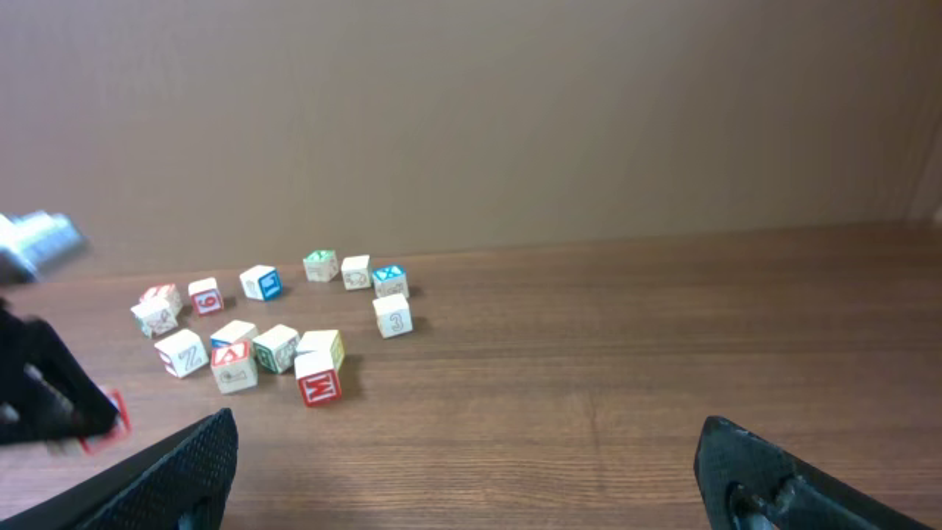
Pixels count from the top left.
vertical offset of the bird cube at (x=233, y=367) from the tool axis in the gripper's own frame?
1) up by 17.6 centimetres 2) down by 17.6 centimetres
2
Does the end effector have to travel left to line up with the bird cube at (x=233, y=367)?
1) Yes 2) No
1
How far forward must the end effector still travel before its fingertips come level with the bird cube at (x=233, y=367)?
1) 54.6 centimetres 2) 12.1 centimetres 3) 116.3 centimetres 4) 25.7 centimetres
4
